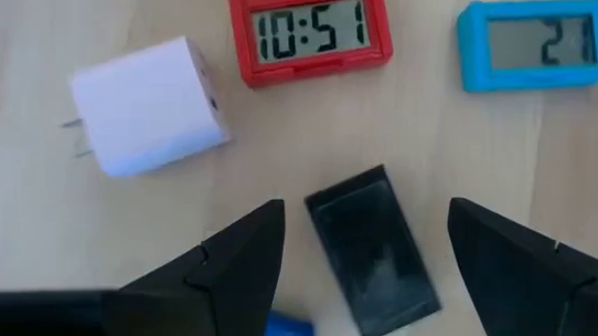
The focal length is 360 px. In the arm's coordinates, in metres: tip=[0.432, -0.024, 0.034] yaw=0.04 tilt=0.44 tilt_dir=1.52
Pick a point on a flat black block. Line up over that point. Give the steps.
Flat black block: pixel (373, 250)
Spot straight below the gripper: (360, 207)
Error right in the image ~ 0.005 m
Error up in the image ~ -0.017 m
Image right, in the arm's axes = (cos(yaw), sin(yaw)) = (cos(0.04), sin(0.04)) = (0.999, 0.040)
Image up, in the arm's axes = (-sin(yaw), cos(yaw)) = (-0.040, 0.999)
Move = error right * image right + error up * image up = 0.005 * (0.999, 0.040) + (-0.017) * (-0.040, 0.999) = (0.006, -0.017) m
Goal = tip + move = (0.432, -0.024) + (0.006, -0.017) = (0.438, -0.041) m
Length of the move = sqrt(0.006**2 + (-0.017)**2) = 0.018 m
Lined up to begin with (within 0.02 m)? 0.018 < 0.02, so yes
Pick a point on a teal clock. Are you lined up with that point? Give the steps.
Teal clock: pixel (541, 46)
Spot straight below the gripper: (360, 207)
Error right in the image ~ 0.078 m
Error up in the image ~ 0.067 m
Image right, in the arm's axes = (cos(yaw), sin(yaw)) = (cos(0.04), sin(0.04)) = (0.999, 0.040)
Image up, in the arm's axes = (-sin(yaw), cos(yaw)) = (-0.040, 0.999)
Move = error right * image right + error up * image up = 0.078 * (0.999, 0.040) + 0.067 * (-0.040, 0.999) = (0.075, 0.070) m
Goal = tip + move = (0.432, -0.024) + (0.075, 0.070) = (0.507, 0.046) m
Length of the move = sqrt(0.075**2 + 0.070**2) = 0.103 m
Lined up (within 0.02 m)? 0.103 >= 0.02, so no
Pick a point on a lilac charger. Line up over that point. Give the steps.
Lilac charger: pixel (150, 106)
Spot straight below the gripper: (360, 207)
Error right in the image ~ -0.078 m
Error up in the image ~ 0.037 m
Image right, in the arm's axes = (cos(yaw), sin(yaw)) = (cos(0.04), sin(0.04)) = (0.999, 0.040)
Image up, in the arm's axes = (-sin(yaw), cos(yaw)) = (-0.040, 0.999)
Move = error right * image right + error up * image up = -0.078 * (0.999, 0.040) + 0.037 * (-0.040, 0.999) = (-0.079, 0.034) m
Goal = tip + move = (0.432, -0.024) + (-0.079, 0.034) = (0.353, 0.010) m
Length of the move = sqrt((-0.079)**2 + 0.034**2) = 0.086 m
Lined up to begin with (within 0.02 m)? 0.086 >= 0.02, so no
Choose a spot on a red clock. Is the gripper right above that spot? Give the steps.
Red clock: pixel (309, 29)
Spot straight below the gripper: (360, 207)
Error right in the image ~ -0.021 m
Error up in the image ~ 0.073 m
Image right, in the arm's axes = (cos(yaw), sin(yaw)) = (cos(0.04), sin(0.04)) = (0.999, 0.040)
Image up, in the arm's axes = (-sin(yaw), cos(yaw)) = (-0.040, 0.999)
Move = error right * image right + error up * image up = -0.021 * (0.999, 0.040) + 0.073 * (-0.040, 0.999) = (-0.024, 0.072) m
Goal = tip + move = (0.432, -0.024) + (-0.024, 0.072) = (0.408, 0.048) m
Length of the move = sqrt((-0.024)**2 + 0.072**2) = 0.076 m
Lined up (within 0.02 m)? 0.076 >= 0.02, so no
